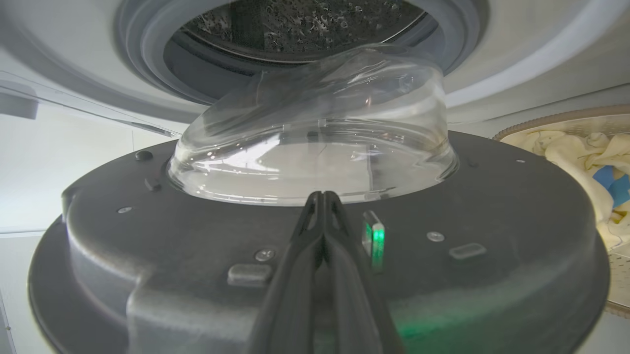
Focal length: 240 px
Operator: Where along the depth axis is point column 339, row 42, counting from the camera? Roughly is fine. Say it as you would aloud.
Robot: fourteen inches
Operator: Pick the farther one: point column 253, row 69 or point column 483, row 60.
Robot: point column 253, row 69
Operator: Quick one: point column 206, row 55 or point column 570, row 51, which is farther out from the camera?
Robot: point column 206, row 55
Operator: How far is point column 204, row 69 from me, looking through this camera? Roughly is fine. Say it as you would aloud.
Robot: eleven inches
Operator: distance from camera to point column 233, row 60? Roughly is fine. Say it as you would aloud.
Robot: twelve inches
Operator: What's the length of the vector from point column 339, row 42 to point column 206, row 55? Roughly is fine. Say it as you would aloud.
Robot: eight inches
